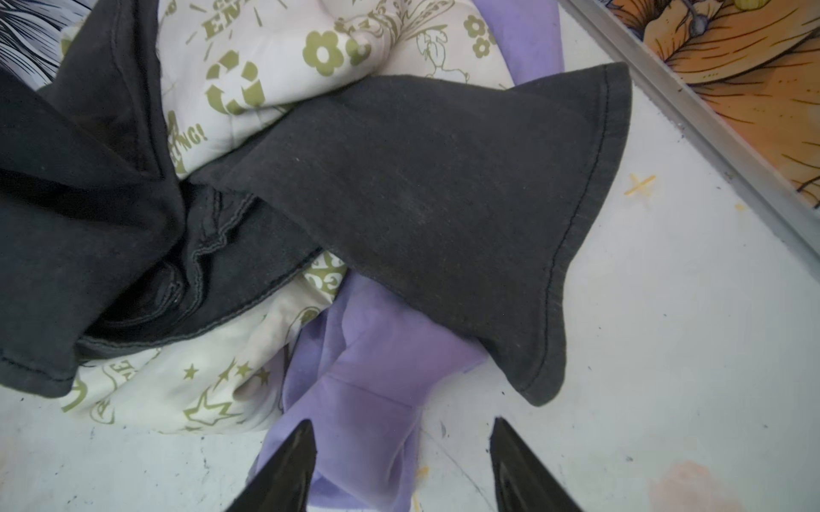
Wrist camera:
Query: If I poke the fabric seen at <249, 57> on its right side, will it slide toward the centre of the photo?
A: yes
B: no
Result: B: no
Query: Would the fabric seen at <249, 57> mostly fit inside a crop of the image's right half?
A: yes
B: no
Result: B: no
